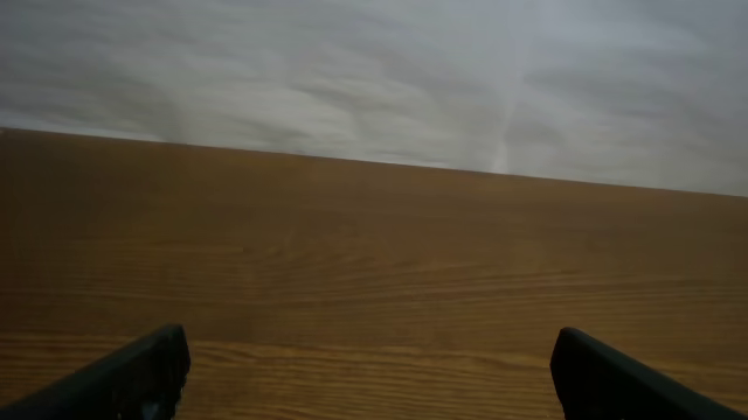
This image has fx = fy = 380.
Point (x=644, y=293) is 0 mm above the table.
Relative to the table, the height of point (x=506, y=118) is 96 mm.
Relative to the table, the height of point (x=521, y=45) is 204 mm.
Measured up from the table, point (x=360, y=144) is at 25 mm.
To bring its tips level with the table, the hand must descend 174 mm.
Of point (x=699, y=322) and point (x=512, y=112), point (x=699, y=322) is lower.
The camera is 254 mm above the table.
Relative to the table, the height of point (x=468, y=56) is 179 mm.
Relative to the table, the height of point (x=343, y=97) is 99 mm.
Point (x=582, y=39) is 223 mm above the table.
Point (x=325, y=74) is 131 mm above the table.
